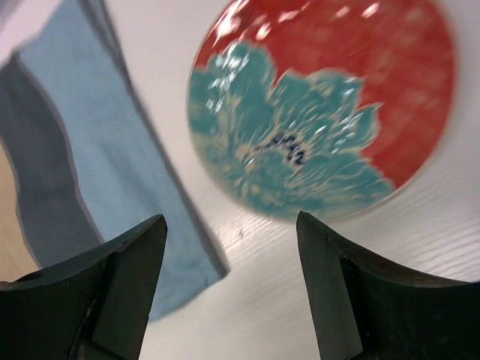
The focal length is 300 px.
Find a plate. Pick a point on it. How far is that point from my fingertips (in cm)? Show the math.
Where the fingertips would meet: pixel (231, 220), depth ≈ 14.9 cm
Plate: pixel (330, 112), depth ≈ 24.2 cm
Ahead = object depth − fingertip depth = 24.2 − 14.9 = 9.3 cm
Right of the fingertips ≈ 7.8 cm
Down from the fingertips ≈ -7.6 cm
Distance = √(ahead² + right² + down²) = √(9.3² + 7.8² + (-7.6)²) = 14.3 cm
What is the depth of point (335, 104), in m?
0.240
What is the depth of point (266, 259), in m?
0.271
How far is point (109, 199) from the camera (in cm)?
34.0
